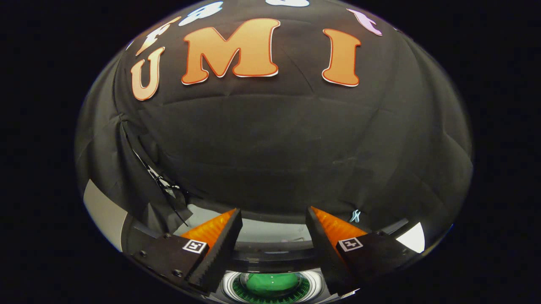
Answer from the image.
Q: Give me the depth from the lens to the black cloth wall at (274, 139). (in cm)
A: 56.1 cm
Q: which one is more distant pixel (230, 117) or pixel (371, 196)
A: Pixel (371, 196)
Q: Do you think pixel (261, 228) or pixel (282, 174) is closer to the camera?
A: Pixel (282, 174)
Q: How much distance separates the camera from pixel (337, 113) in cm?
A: 48.6 cm
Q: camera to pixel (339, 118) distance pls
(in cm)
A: 49.8 cm
